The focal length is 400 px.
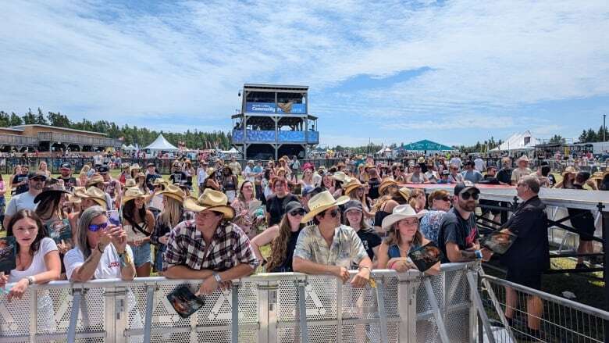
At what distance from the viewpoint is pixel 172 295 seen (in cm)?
301

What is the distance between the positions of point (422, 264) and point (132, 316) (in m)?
2.31

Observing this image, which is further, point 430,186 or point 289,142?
point 289,142

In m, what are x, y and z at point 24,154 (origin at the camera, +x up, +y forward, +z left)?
(1.52, 35.66, 24.72)

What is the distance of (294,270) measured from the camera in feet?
10.9

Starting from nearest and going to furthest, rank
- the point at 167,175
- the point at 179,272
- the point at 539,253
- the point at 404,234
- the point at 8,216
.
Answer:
1. the point at 179,272
2. the point at 404,234
3. the point at 539,253
4. the point at 8,216
5. the point at 167,175

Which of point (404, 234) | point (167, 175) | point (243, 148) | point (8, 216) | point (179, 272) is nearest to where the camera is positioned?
point (179, 272)

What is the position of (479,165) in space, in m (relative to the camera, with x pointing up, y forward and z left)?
(0.32, 20.95, -9.10)

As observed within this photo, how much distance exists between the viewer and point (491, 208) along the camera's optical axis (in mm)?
6453

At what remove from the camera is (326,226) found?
11.7 ft

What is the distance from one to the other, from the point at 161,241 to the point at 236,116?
167 feet

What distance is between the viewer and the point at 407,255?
366cm

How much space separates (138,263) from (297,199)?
3.07 metres

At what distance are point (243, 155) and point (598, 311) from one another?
166ft

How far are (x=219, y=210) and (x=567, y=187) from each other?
29.7 feet

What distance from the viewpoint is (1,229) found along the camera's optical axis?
1030 centimetres

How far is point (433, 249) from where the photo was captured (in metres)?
3.19

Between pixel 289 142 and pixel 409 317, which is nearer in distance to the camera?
pixel 409 317

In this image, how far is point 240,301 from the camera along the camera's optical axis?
10.6ft

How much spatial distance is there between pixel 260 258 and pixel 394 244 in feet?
5.30

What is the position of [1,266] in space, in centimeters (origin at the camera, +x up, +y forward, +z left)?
(-70, 298, 224)

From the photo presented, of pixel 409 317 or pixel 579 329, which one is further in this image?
pixel 579 329

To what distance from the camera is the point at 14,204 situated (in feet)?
20.2
